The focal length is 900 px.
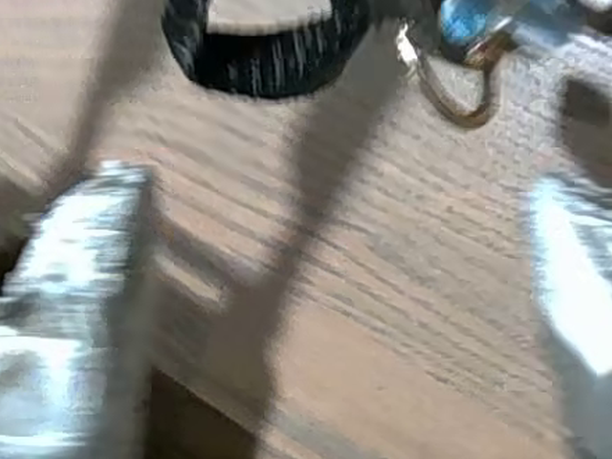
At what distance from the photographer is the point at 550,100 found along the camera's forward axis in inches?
10.96

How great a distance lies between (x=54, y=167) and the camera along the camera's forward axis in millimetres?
386

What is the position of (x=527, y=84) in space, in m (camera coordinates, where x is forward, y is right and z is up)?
(0.280, 0.068, 0.044)

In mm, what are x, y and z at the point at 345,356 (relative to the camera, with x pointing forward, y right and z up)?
(345, 15, -50)

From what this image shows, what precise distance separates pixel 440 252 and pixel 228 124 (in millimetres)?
92

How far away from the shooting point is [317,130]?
1.048ft

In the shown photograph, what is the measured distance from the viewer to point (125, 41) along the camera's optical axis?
0.347m

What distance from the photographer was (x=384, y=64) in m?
0.298

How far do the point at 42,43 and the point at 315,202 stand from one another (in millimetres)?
136

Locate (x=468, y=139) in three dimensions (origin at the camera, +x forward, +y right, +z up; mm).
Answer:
(295, 52, 29)

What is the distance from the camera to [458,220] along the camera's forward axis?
12.01 inches

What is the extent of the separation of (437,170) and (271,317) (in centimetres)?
9.6

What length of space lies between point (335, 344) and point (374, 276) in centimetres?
3.5

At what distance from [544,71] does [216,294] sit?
16.0cm

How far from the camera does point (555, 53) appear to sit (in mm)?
272

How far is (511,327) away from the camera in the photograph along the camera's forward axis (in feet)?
1.010

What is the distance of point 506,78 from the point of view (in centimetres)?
27.8
